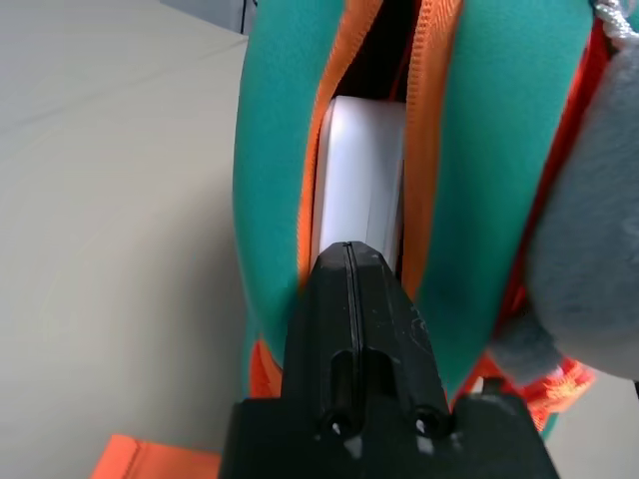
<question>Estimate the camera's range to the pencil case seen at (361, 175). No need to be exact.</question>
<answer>That's 11cm.</answer>
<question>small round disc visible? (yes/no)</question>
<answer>no</answer>
